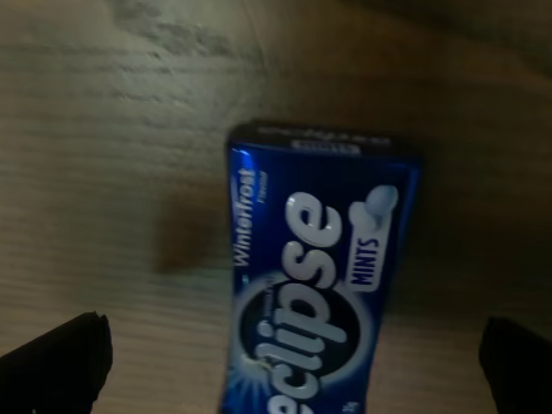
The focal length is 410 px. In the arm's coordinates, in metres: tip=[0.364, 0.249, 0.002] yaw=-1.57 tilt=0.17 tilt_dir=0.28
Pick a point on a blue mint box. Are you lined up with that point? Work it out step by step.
Blue mint box: at (321, 275)
Spot straight below the gripper: (301, 318)
Gap right in the image: about 0.004 m
Gap up in the image: about 0.019 m
Image right, in the arm's axes = (cos(yaw), sin(yaw)) = (cos(-1.57), sin(-1.57)) = (0.001, -1.000)
Image up, in the arm's axes = (-sin(yaw), cos(yaw)) = (1.000, 0.001)
Move = gap right * image right + gap up * image up = 0.004 * (0.001, -1.000) + 0.019 * (1.000, 0.001) = (0.019, -0.004) m
Target = tip + move = (0.364, 0.249) + (0.019, -0.004) = (0.383, 0.245) m
Distance to move = sqrt(0.019^2 + (-0.004)^2) = 0.019 m
Lined up (within 0.02 m)? 0.019 < 0.02, so yes
